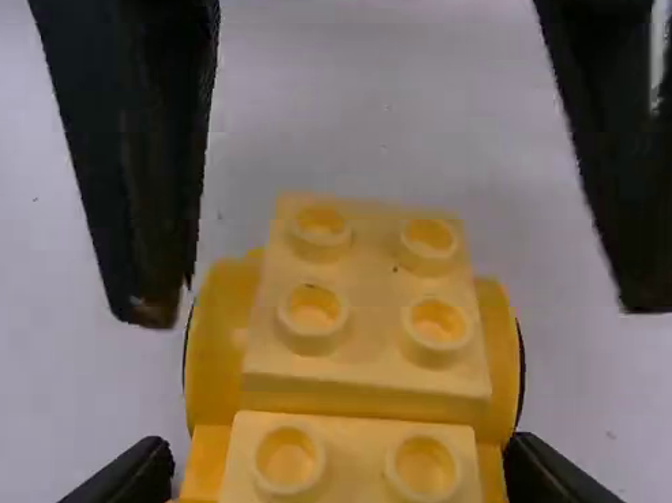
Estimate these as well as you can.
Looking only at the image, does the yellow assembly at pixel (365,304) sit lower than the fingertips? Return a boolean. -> false
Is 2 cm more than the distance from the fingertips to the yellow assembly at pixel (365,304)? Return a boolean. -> false
